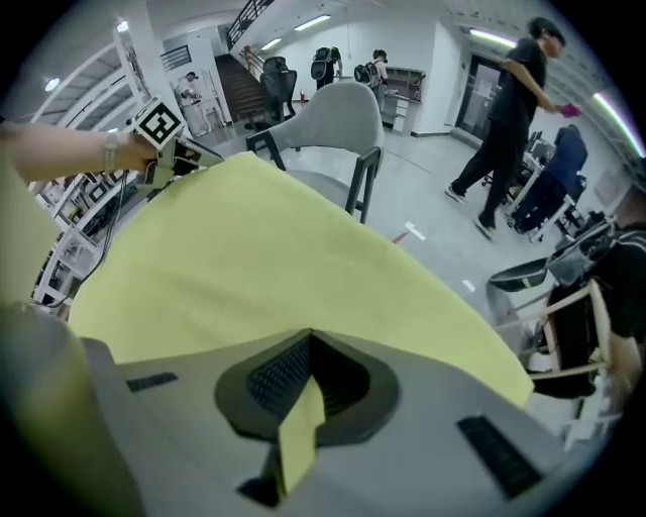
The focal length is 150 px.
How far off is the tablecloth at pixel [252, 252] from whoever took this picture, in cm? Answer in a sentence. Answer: The distance from the camera to the tablecloth at pixel [252, 252] is 14.7 cm.
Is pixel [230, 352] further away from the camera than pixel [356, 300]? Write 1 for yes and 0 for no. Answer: 0
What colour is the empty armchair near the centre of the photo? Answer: Grey
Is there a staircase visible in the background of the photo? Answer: Yes, a staircase is visible in the background.
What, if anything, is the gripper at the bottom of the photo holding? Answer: A piece of yellow fabric
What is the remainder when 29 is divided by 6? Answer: The remainder is 5.
